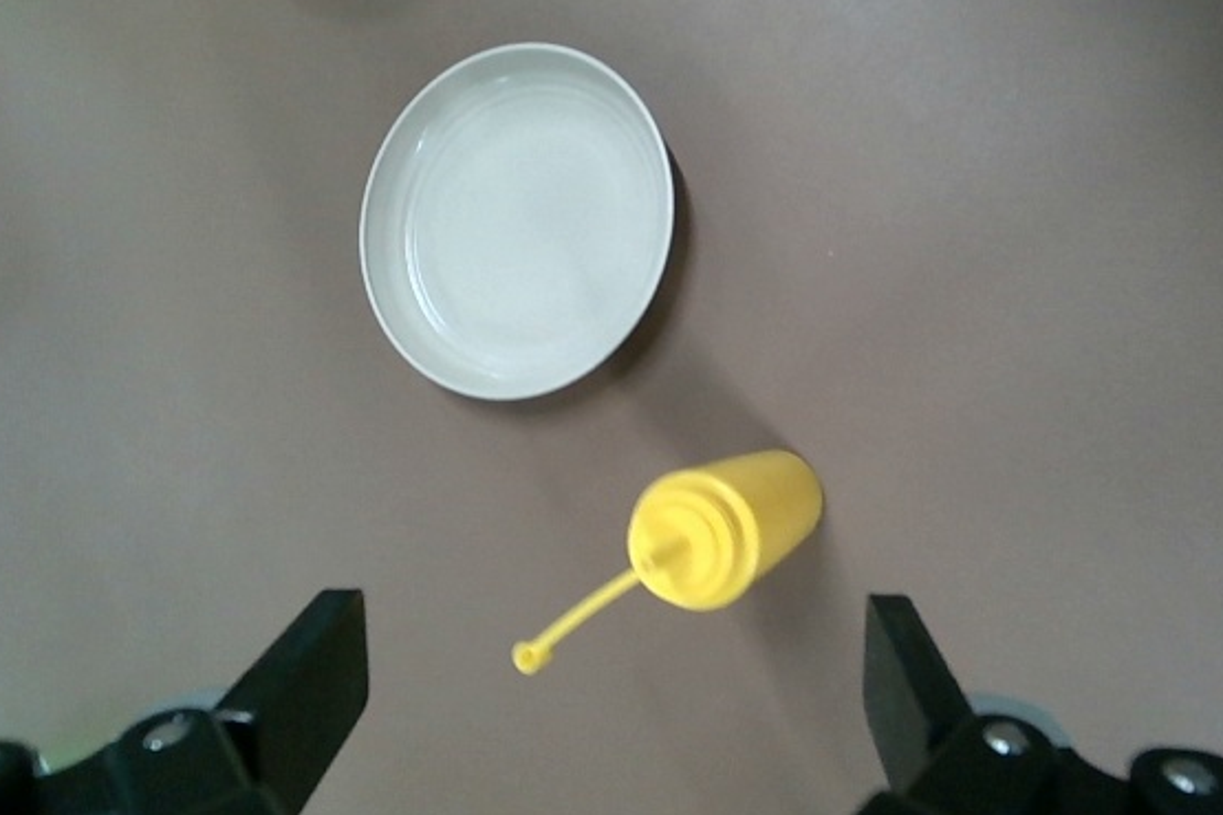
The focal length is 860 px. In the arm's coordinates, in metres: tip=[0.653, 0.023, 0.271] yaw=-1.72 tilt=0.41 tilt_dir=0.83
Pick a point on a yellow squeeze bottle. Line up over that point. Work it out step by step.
Yellow squeeze bottle: at (715, 525)
Going straight down, the gripper lands at: (842, 480)
Gap right in the image ≈ -0.020 m
Gap up in the image ≈ -0.002 m
Image right, in the arm's axes = (cos(yaw), sin(yaw)) = (cos(-1.72), sin(-1.72)) = (-0.149, -0.989)
Image up, in the arm's axes = (-sin(yaw), cos(yaw)) = (0.989, -0.149)
Move = gap right · image right + gap up · image up = -0.020 · (-0.149, -0.989) + (-0.002) · (0.989, -0.149) = (0.001, 0.020) m
New position = tip + move = (0.653, 0.023) + (0.001, 0.020) = (0.654, 0.043) m
Length of the move = √(0.001² + 0.020²) = 0.02002 m
Lined up to begin with (within 0.02 m)? 0.02002 ≥ 0.02, so no
